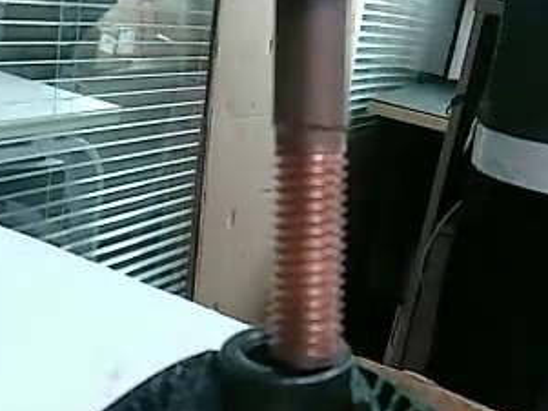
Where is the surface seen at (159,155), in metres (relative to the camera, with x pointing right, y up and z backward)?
(-0.157, 0.068, -1.139)

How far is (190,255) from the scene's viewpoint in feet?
4.010

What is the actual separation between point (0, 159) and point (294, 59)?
2.958 ft

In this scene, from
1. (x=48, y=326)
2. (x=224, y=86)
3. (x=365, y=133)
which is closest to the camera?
(x=48, y=326)

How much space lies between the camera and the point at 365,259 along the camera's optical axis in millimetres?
1786

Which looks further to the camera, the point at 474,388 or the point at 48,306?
the point at 474,388

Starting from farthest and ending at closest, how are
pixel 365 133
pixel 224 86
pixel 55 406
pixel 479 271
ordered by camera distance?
pixel 365 133 → pixel 224 86 → pixel 479 271 → pixel 55 406

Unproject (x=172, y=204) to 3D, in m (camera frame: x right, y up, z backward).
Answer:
(-0.145, 0.001, -1.178)

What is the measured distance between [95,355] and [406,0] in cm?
129.9

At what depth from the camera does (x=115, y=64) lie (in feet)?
3.456

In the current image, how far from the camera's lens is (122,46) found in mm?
1053

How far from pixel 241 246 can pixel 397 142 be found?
1.947 ft

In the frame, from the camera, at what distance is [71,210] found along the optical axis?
1065 millimetres

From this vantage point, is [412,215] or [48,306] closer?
[48,306]

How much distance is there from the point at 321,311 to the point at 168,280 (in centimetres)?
109.8

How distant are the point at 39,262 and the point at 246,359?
20.41 inches

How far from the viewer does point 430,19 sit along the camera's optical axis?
70.32 inches

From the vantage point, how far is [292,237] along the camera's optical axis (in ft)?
0.425

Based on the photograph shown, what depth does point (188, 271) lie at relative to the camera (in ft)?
4.036

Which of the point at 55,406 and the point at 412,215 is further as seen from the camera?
the point at 412,215

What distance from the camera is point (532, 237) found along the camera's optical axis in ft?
2.879

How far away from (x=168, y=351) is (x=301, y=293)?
15.95 inches

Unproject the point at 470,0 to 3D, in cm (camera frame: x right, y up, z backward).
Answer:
(45.0, 46.6, -189.3)
